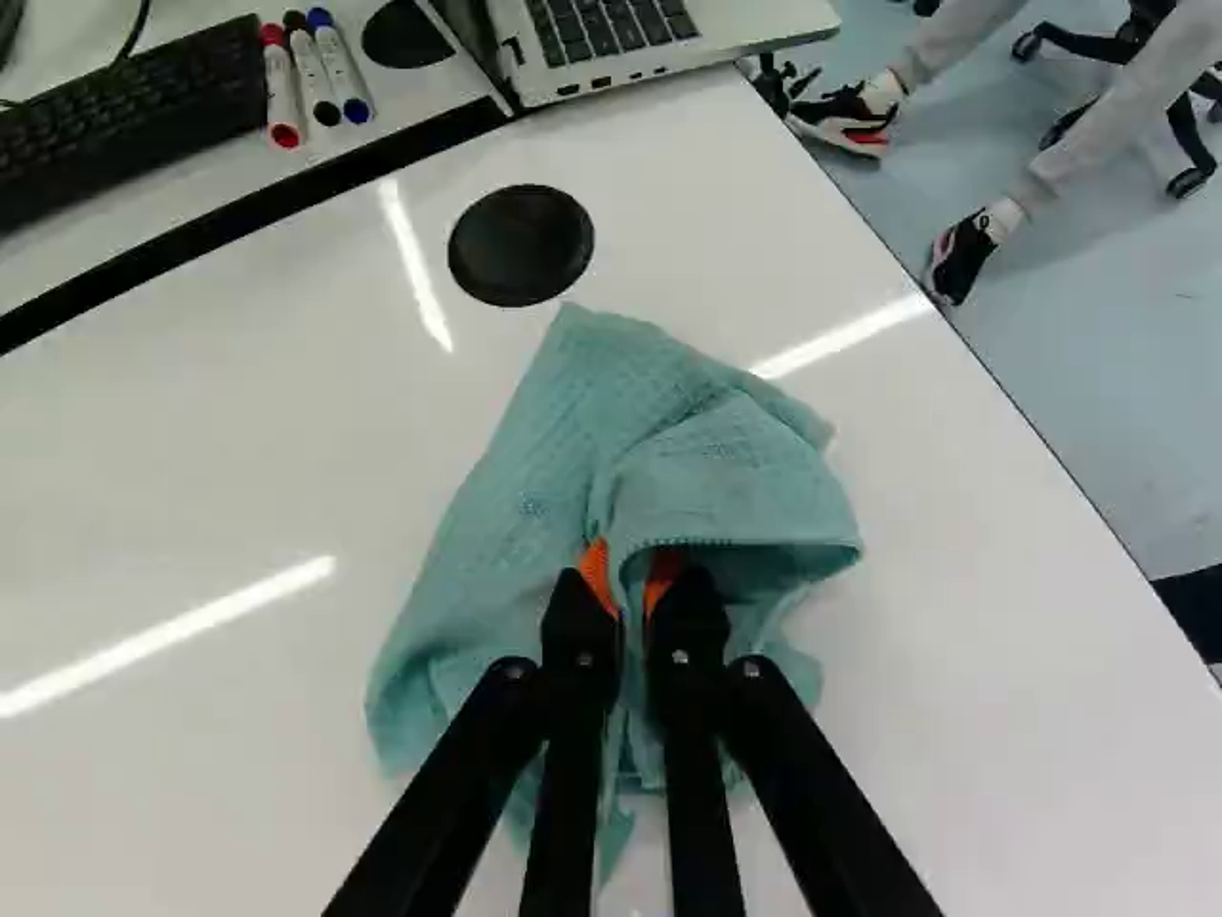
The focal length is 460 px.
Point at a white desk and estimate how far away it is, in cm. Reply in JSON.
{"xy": [182, 516], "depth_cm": 23.7}
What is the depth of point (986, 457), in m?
0.230
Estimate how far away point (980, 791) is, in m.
0.187
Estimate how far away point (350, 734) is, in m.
0.203
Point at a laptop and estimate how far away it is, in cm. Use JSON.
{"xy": [613, 35], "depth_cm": 30.1}
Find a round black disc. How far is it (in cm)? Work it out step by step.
Pixel: (518, 245)
Edges: (447, 245), (592, 245)
Size in pixels = 592 - 447 = 145 px
True size ~ 9.0 cm
Distance from the camera = focal length * true size / size in pixels = 460 * 9.0 / 145 = 28.6 cm
